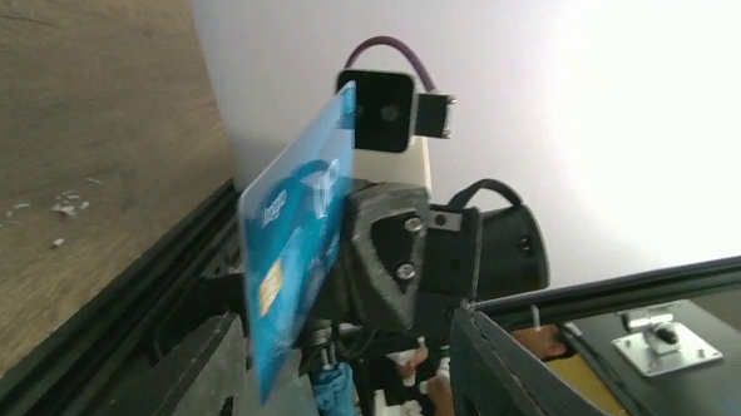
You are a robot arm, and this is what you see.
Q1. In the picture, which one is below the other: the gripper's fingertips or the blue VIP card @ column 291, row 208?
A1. The gripper's fingertips

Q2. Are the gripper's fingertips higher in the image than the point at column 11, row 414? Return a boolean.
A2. True

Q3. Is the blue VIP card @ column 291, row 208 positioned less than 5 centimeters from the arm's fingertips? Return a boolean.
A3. True

